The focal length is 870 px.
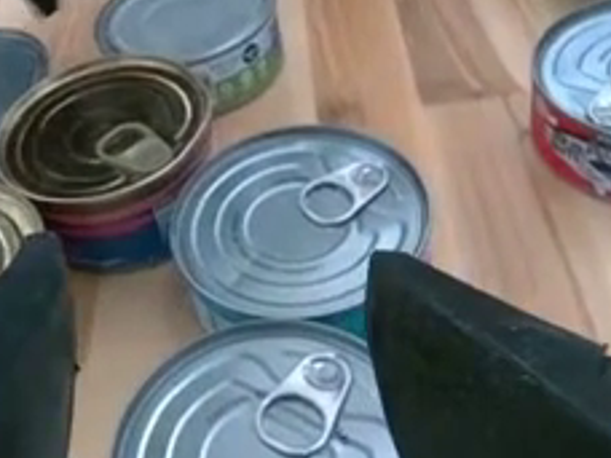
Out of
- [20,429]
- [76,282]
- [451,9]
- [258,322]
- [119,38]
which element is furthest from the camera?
[451,9]

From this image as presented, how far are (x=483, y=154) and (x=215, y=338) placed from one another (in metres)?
0.14

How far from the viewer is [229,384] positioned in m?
0.26

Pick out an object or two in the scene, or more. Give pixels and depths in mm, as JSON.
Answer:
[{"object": "dark-gold-lidded tin", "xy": [111, 143], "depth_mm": 319}, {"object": "silver pull-tab tin", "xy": [272, 427], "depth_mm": 245}]

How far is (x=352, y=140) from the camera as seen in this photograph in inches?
12.45

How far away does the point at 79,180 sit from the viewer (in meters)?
0.31

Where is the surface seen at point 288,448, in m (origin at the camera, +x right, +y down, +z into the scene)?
(-0.006, 0.057, 0.239)

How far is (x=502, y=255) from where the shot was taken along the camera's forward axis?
1.037 ft

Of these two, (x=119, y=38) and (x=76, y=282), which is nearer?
(x=76, y=282)

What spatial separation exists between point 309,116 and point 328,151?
0.220ft

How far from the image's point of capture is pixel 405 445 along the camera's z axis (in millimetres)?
99

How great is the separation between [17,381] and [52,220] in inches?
9.54

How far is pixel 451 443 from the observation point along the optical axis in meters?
0.09

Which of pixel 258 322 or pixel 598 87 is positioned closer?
pixel 258 322

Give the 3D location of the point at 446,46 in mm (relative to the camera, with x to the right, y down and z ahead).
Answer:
(61, -81, 399)

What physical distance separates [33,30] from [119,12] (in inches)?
3.38

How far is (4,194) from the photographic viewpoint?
0.30 meters

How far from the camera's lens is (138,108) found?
33.1cm
